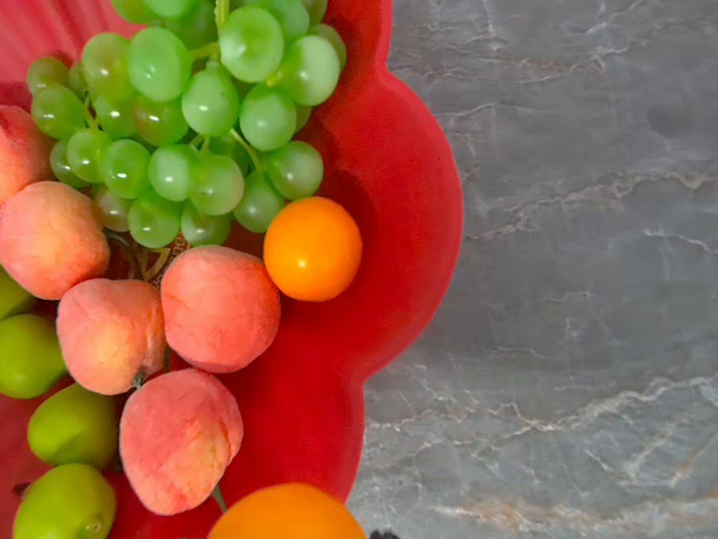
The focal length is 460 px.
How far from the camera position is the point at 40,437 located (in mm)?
148

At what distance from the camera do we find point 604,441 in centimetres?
18.0

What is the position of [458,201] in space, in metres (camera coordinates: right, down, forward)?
(0.026, -0.017, 0.138)

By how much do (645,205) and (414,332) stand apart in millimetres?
111

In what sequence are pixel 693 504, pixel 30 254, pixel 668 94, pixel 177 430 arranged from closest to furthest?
pixel 177 430 < pixel 30 254 < pixel 693 504 < pixel 668 94

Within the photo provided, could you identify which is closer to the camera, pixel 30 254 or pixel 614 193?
pixel 30 254

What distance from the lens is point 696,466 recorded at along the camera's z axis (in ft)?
0.587

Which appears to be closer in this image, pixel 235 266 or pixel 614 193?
pixel 235 266

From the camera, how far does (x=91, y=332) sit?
5.65 inches

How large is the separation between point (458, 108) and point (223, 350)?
0.421 feet

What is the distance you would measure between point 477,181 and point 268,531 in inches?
5.93

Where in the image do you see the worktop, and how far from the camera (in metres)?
[674,312], 0.186 metres

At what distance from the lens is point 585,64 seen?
19.9 centimetres

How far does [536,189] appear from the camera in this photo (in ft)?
0.633

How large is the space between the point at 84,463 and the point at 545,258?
0.595 feet

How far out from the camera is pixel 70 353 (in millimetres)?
146

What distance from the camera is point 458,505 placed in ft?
0.581

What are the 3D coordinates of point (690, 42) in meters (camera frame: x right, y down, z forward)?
(0.120, -0.078, 0.200)
